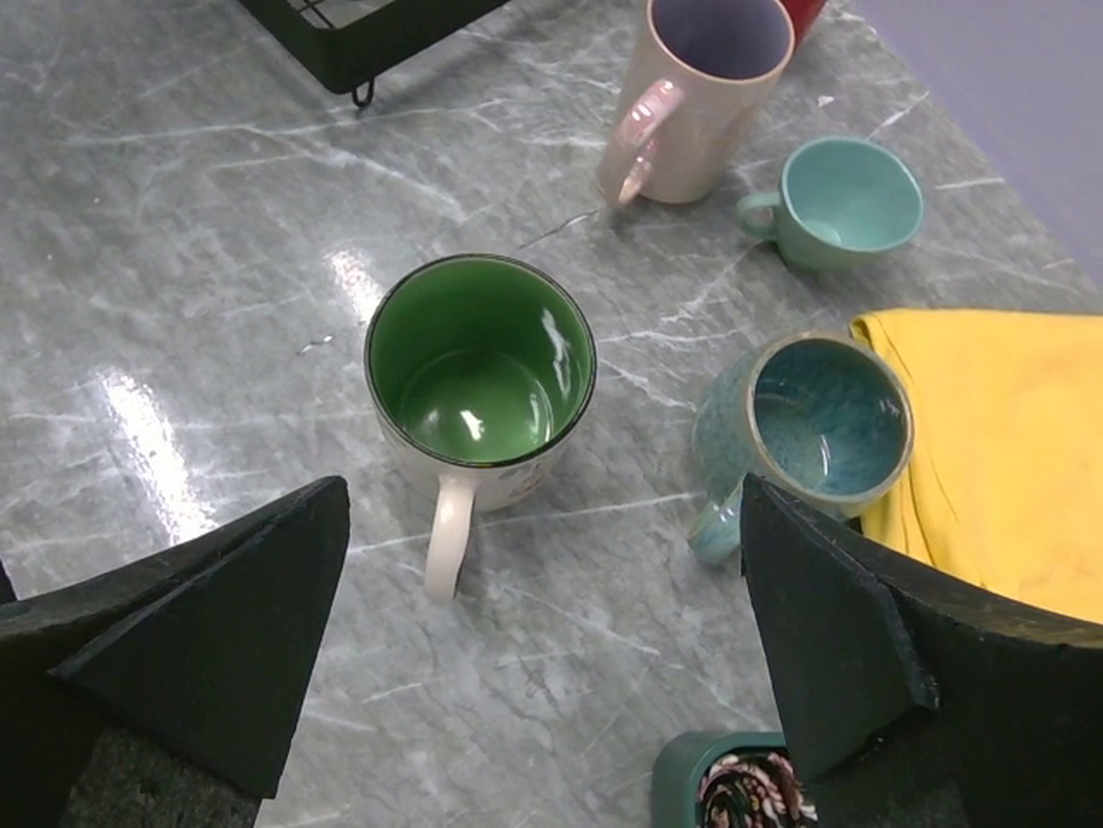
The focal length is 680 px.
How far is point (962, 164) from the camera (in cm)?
52.5
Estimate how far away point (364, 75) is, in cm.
44.9
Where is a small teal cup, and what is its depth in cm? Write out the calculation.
Location: (845, 207)
Edges: (783, 257), (897, 157)
Apparent span = √((897 − 783)² + (257 − 157)²) = 152 px
Actual span ≈ 9.4 cm
Distance from the camera = focal length × actual span / apparent span = 680 × 9.4 / 152 = 42.1 cm
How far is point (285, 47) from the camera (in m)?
0.463
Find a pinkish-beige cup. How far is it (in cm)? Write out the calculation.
Location: (702, 42)
Edges: (625, 82), (750, 119)
Apparent span = √((750 − 625)² + (119 − 82)²) = 130 px
Actual span ≈ 7.8 cm
Distance from the camera = focal length × actual span / apparent span = 680 × 7.8 / 130 = 40.8 cm
